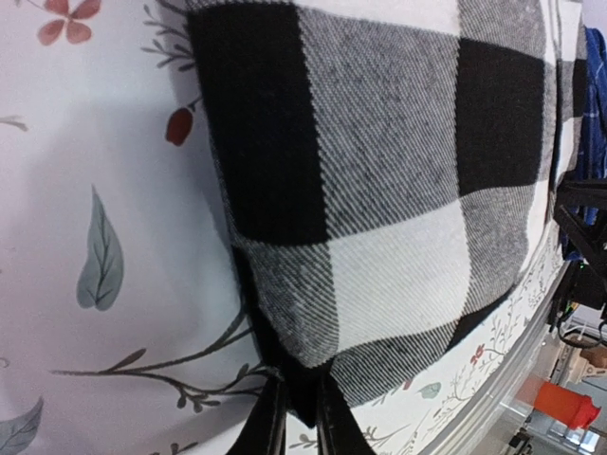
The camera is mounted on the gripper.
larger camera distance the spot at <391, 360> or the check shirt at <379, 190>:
the spot at <391, 360>
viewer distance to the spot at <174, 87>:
6.2cm
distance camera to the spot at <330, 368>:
8.1cm
